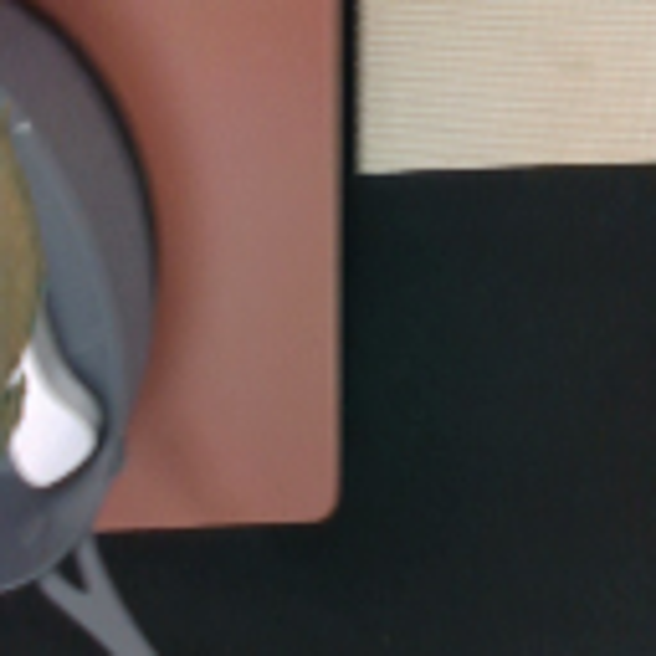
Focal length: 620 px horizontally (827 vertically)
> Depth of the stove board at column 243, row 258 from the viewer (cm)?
about 21.2 centimetres
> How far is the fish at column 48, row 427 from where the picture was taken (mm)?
about 208 millimetres
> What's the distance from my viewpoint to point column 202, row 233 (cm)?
about 21.0 centimetres
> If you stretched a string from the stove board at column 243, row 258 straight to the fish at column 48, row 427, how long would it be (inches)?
about 3.0 inches
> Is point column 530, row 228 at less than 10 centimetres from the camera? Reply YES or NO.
NO
